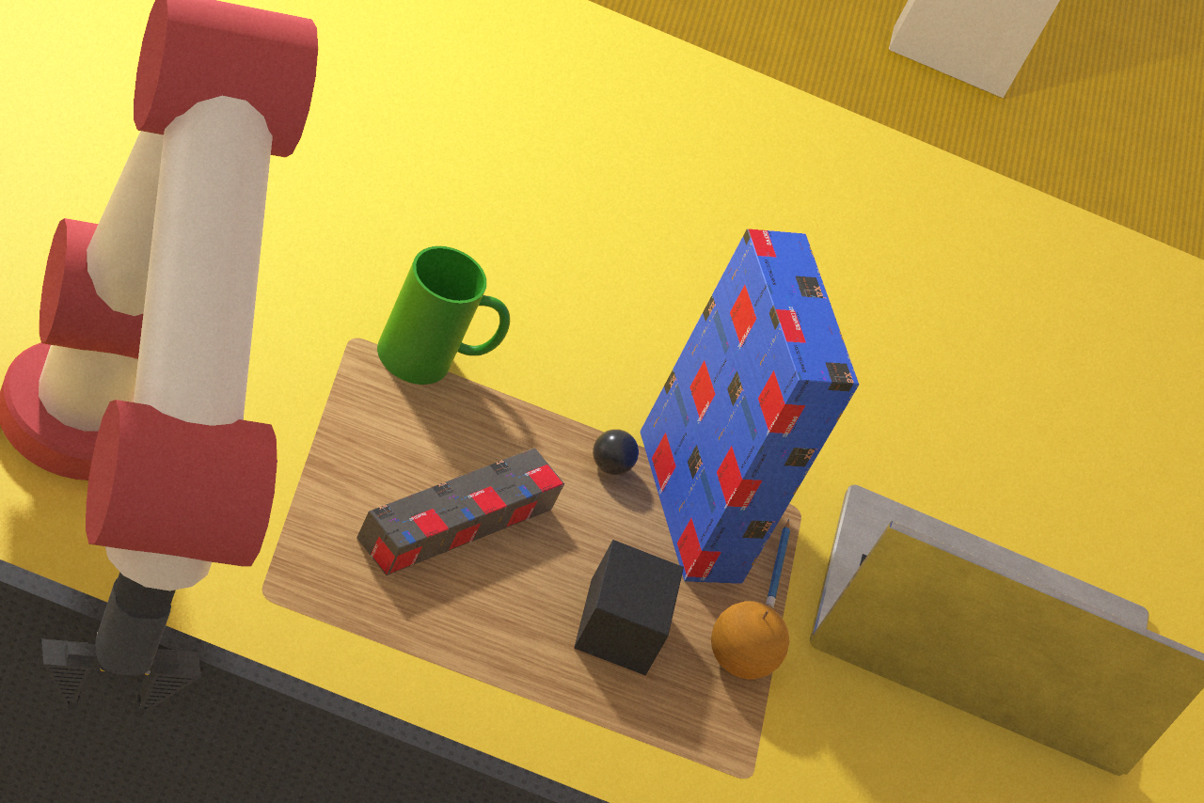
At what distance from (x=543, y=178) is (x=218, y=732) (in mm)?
908

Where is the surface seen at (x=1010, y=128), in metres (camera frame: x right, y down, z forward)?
(0.643, -0.430, 5.246)

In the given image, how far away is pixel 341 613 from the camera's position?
9.470 feet

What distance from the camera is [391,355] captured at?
309.2cm

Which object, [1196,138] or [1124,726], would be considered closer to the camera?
[1124,726]

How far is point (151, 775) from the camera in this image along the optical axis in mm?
2685

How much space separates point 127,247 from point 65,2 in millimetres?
680

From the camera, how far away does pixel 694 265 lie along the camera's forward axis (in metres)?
3.349

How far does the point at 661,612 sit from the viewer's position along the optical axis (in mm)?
2933

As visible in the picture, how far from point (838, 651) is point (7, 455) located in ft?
2.524

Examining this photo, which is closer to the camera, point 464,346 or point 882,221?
point 464,346

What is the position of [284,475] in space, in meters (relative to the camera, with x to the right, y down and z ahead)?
(-0.283, 0.066, 2.971)

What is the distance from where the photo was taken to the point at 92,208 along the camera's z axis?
3113 mm

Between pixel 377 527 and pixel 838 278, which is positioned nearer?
pixel 377 527

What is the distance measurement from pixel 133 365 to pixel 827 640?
683 millimetres

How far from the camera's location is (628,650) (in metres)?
2.939

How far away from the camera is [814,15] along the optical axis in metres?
5.268
